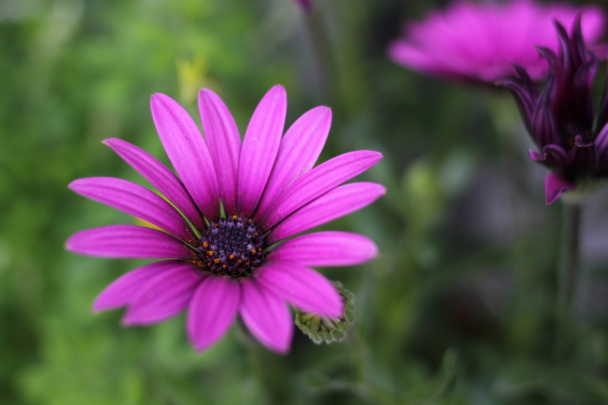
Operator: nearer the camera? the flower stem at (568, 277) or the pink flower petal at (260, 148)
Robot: the pink flower petal
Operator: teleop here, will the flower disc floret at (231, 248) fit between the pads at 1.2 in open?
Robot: yep
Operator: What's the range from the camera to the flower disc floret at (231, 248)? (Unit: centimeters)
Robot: 15.2 cm
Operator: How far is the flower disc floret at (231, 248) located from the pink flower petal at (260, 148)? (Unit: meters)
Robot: 0.024 m
